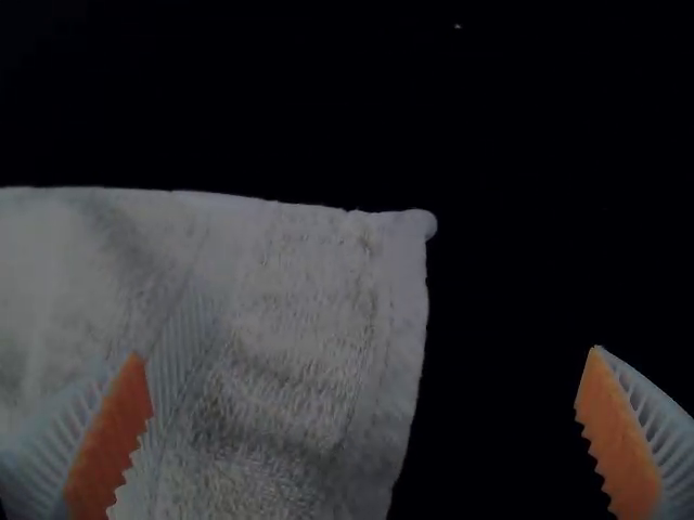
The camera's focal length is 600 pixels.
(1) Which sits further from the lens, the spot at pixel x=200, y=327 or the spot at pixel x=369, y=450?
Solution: spot at pixel x=200, y=327
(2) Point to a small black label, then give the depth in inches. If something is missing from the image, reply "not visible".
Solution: not visible
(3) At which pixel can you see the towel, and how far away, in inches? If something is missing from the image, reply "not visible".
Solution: x=292, y=324, 7.3 inches
